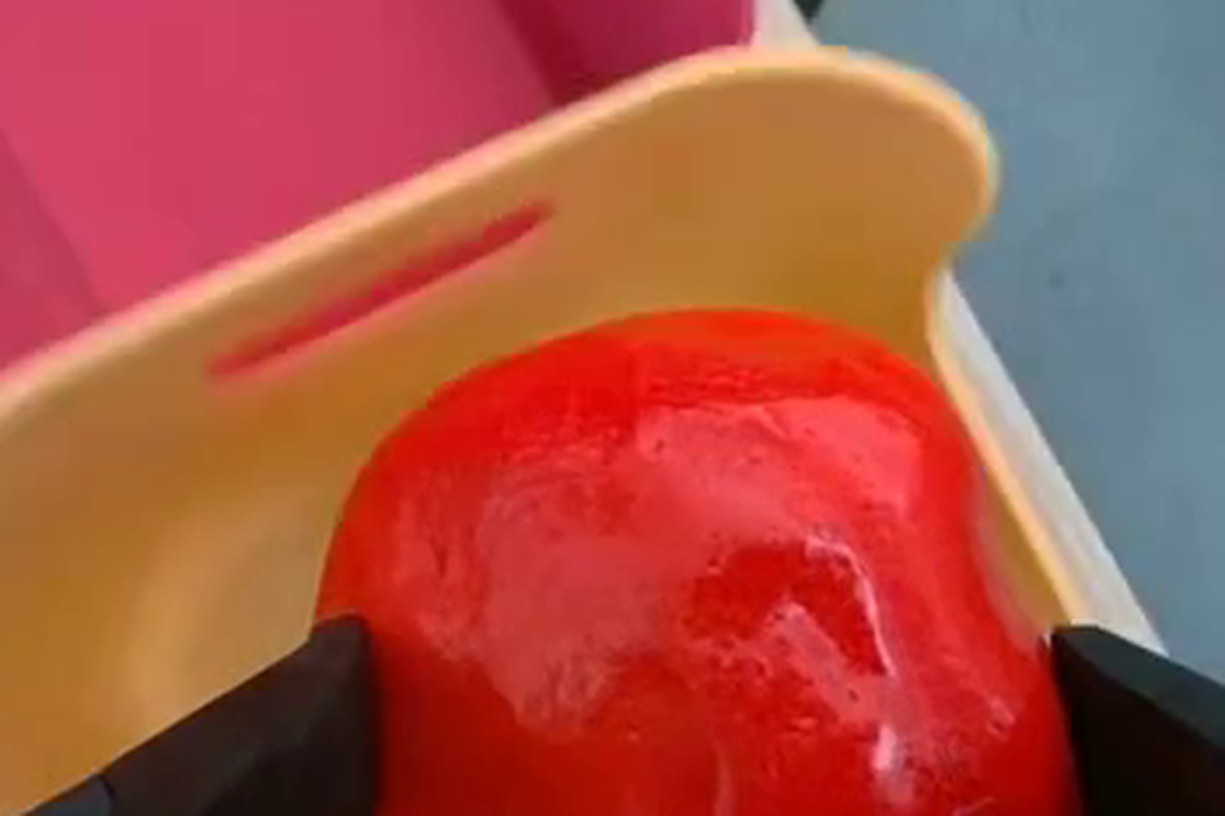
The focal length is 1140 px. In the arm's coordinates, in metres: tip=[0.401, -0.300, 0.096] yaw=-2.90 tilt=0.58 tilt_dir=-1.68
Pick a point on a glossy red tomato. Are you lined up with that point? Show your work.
Glossy red tomato: at (684, 691)
Going straight down, the gripper lands at: (721, 681)
Gap right in the picture ≈ -0.009 m
Gap up in the picture ≈ -0.001 m
Picture right, in the arm's axes = (cos(yaw), sin(yaw)) = (cos(-2.90), sin(-2.90)) = (-0.971, -0.239)
Picture up, in the arm's axes = (-sin(yaw), cos(yaw)) = (0.239, -0.971)
Move = gap right × picture right + gap up × picture up = -0.009 × (-0.971, -0.239) + (-0.001) × (0.239, -0.971) = (0.008, 0.003) m
Goal = tip + move = (0.401, -0.300) + (0.008, 0.003) = (0.409, -0.297) m
Distance to move = √(0.008² + 0.003²) = 0.009 m
Lined up (within 0.02 m)? 0.009 < 0.02, so yes
